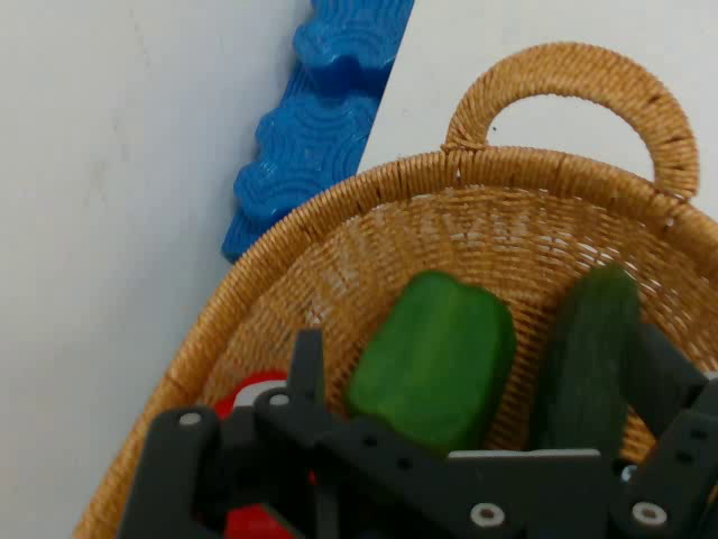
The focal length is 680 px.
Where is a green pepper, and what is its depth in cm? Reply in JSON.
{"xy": [435, 361], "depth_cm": 27.4}
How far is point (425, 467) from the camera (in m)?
0.107
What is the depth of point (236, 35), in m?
0.524
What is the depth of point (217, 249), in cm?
51.6
